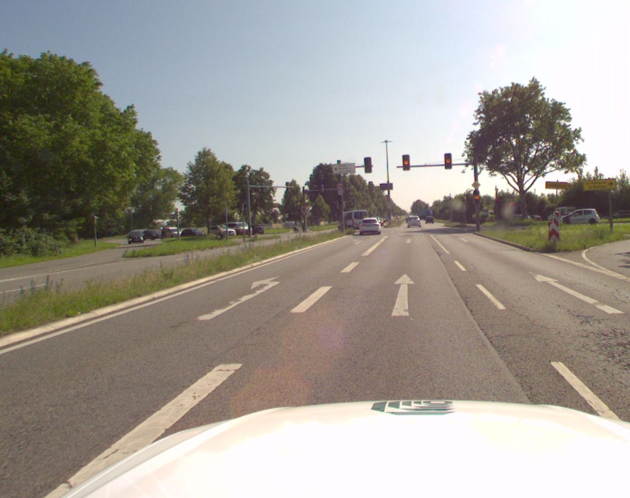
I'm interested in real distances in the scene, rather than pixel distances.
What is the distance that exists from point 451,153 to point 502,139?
11.5 metres

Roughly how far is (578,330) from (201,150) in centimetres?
5620

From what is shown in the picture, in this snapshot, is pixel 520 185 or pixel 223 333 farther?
pixel 520 185

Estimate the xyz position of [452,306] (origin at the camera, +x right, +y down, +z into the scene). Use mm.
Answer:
(2392, 981, 8285)

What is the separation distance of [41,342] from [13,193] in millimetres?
34122

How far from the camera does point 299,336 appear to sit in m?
6.77

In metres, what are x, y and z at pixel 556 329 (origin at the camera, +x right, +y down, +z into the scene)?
(3.25, 1.08, 6.24)

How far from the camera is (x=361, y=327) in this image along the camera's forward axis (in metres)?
6.96

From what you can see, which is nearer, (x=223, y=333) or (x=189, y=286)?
(x=223, y=333)

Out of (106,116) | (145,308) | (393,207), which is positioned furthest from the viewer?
(393,207)

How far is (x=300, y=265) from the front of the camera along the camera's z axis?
55.2 ft

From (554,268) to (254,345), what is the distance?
10.3 m

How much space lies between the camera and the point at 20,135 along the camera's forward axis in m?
39.8

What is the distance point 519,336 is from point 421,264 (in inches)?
389

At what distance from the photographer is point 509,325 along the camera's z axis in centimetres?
664

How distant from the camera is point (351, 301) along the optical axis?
366 inches

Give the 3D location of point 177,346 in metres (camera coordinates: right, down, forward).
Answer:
(-1.60, 1.17, 6.69)

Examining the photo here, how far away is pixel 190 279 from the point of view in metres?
13.1

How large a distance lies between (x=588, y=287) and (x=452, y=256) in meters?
8.71

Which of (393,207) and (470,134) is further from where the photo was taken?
(393,207)

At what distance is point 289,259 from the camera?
64.1ft

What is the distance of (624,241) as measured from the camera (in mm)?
21863

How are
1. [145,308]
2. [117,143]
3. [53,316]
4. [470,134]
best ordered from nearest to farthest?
1. [53,316]
2. [145,308]
3. [117,143]
4. [470,134]
